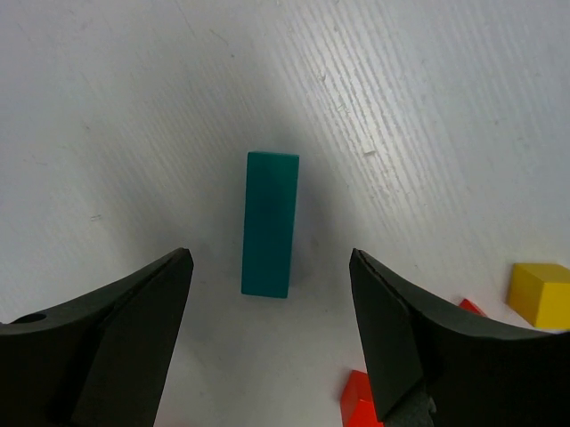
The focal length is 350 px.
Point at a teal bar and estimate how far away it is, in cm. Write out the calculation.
Position in the image: (272, 171)
Opposite edges: (263, 295), (273, 153)
Size in pixels = sqrt((273 - 263)^2 + (295 - 153)^2) = 142 px
Actual size: about 7.5 cm
Depth = focal length * actual size / size in pixels = 350 * 7.5 / 142 = 18.5 cm
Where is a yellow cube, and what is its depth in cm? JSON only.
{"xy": [539, 293], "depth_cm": 16.8}
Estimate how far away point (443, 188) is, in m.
0.18
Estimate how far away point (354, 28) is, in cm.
16.4
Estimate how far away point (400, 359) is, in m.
0.09
